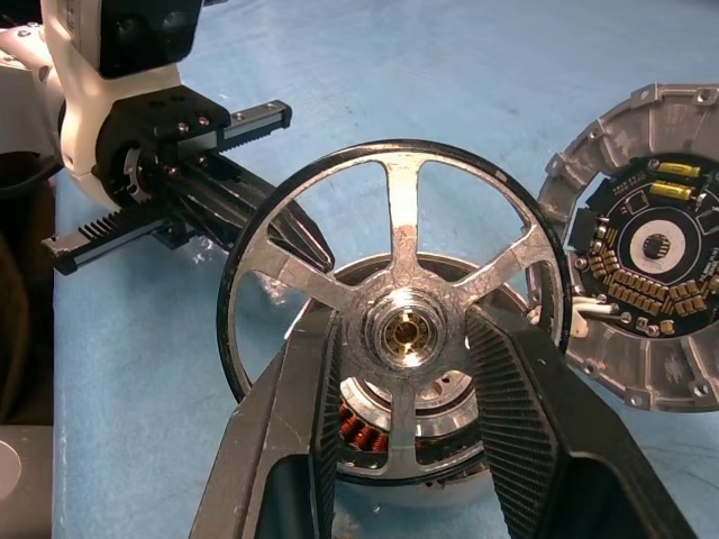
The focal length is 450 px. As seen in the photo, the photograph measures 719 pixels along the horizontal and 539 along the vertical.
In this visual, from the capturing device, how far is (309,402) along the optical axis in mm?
66

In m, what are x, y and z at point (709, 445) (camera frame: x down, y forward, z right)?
(0.065, 0.161, 0.132)

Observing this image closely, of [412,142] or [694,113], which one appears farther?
[694,113]

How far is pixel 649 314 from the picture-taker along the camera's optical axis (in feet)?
0.434

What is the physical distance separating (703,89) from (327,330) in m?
0.121

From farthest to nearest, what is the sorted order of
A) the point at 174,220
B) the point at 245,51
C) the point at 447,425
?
1. the point at 245,51
2. the point at 174,220
3. the point at 447,425

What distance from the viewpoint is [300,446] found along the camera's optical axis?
0.060 metres

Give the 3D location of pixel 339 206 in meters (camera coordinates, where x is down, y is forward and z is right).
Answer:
(-0.038, 0.257, -0.008)

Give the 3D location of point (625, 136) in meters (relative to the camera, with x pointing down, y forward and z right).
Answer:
(-0.043, 0.137, 0.086)

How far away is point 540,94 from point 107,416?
348 mm

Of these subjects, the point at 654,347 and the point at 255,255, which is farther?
the point at 654,347

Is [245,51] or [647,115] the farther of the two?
[245,51]

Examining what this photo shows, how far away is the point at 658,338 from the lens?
0.126 m

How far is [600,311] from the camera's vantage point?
0.468 feet

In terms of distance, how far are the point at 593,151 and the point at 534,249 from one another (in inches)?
2.66

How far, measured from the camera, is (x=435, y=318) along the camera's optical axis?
98 millimetres

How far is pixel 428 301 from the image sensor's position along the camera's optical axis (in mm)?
98

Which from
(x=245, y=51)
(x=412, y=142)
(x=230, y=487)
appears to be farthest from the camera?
(x=245, y=51)

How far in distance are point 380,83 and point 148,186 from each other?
23.8 centimetres

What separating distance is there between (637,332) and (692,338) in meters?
0.018

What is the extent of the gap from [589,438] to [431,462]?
0.056 meters

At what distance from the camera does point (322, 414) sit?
2.58 inches

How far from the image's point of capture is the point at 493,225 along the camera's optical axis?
0.242m
